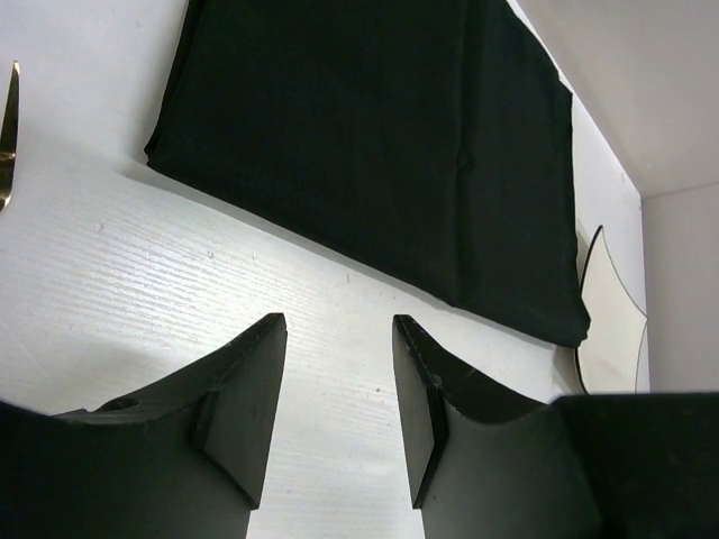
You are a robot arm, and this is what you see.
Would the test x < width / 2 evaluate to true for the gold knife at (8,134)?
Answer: yes
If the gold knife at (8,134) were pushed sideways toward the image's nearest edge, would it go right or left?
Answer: left
